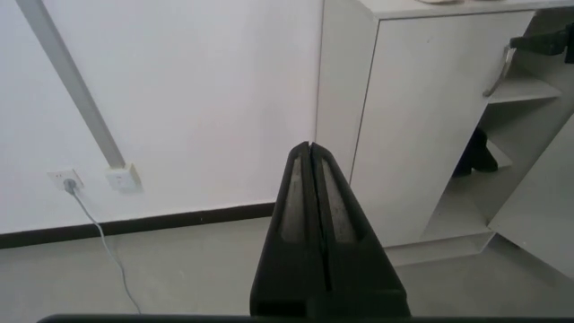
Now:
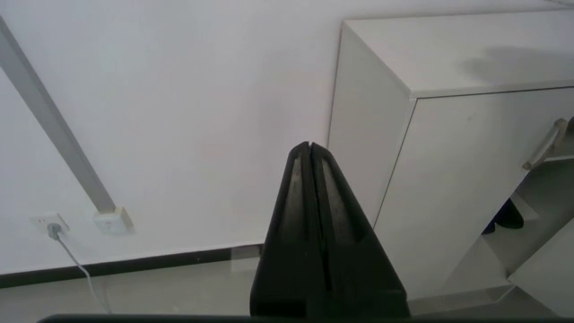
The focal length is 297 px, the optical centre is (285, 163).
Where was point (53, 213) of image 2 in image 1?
[69, 169]
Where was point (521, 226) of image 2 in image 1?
[495, 170]
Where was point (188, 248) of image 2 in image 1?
[193, 208]
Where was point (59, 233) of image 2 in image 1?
[75, 189]
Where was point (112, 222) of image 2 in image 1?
[122, 177]
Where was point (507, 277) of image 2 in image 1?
[487, 225]
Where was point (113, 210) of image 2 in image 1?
[123, 166]
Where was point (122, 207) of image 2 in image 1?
[131, 164]
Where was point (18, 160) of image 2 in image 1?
[40, 114]
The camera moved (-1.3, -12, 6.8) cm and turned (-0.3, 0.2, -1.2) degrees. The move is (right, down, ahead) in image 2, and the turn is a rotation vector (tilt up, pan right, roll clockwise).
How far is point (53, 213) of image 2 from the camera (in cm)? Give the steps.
In image 1: (69, 169)
Lens distortion: small
With the camera's turn undone = (69, 169) rotated by (0.3, -0.2, 1.2) degrees = (67, 163)
Disparity in y = 163 - 213 = -50 px
Pixels from centre = 163 - 163 = 0 px
Depth = (focal length * move down - pixels from centre * move ahead) / disparity = (297 * (-12) - 0 * 6.8) / (-50) = (-3564 - 0) / (-50) = -3564 / (-50) = 71.3 cm
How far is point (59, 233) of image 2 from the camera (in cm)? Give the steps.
In image 1: (75, 189)
Lens distortion: small
With the camera's turn undone = (75, 189) rotated by (0.3, -0.2, 1.2) degrees = (73, 183)
Disparity in y = 183 - 233 = -50 px
Pixels from centre = 183 - 163 = 20 px
Depth = (focal length * move down - pixels from centre * move ahead) / disparity = (297 * (-12) - 20 * 6.8) / (-50) = (-3564 - 136) / (-50) = -3700 / (-50) = 74.0 cm
